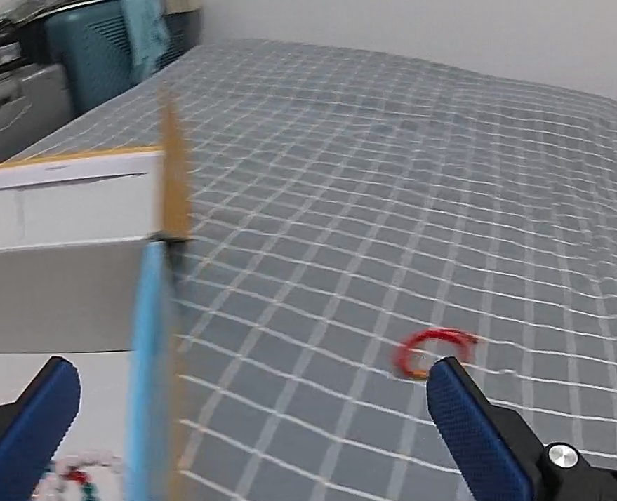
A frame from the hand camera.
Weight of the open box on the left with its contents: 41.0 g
**Question:** Find the real distance, not the image one, between the grey checked bedspread at (458, 208) and the spot at (173, 363).
**Answer:** Around 44 cm.

**Question:** Find the distance between the grey checked bedspread at (458, 208) and the camera.
**Answer:** Around 59 cm.

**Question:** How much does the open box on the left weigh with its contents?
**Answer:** It weighs 41.0 g with its contents.

**Question:** The spot at (553, 81) and the spot at (186, 495): which one is nearer to the camera?
**Answer:** The spot at (186, 495).

**Question:** Camera-wise, the spot at (580, 436) or the spot at (281, 168), which is closer?
**Answer:** The spot at (580, 436).

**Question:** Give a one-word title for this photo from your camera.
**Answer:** Bracelet

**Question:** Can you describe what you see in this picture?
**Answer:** A red, bracelet-like loop lies on a grey cloth with a pale grid pattern, with an open box holding some beaded items on the left, blue and grey objects behind it, and two dark blue gripper fingers in the foreground.

